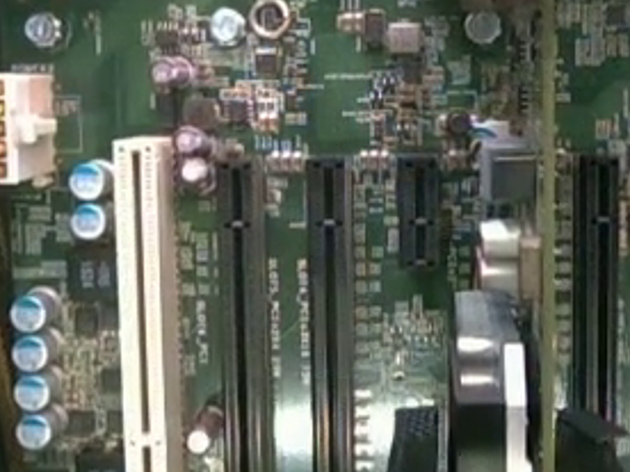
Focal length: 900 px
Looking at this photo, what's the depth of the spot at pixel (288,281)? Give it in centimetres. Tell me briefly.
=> About 22 centimeters from the camera.
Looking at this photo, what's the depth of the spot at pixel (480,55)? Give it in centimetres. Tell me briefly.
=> About 20 centimeters from the camera.
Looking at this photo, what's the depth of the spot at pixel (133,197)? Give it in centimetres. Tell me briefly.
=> About 21 centimeters from the camera.
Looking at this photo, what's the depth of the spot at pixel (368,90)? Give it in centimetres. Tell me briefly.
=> About 21 centimeters from the camera.
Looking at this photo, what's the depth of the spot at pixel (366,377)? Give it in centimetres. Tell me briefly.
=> About 22 centimeters from the camera.
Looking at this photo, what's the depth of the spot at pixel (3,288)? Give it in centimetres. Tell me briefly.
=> About 22 centimeters from the camera.
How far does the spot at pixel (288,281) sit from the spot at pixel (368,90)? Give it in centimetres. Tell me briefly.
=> I'd say 5 centimeters.
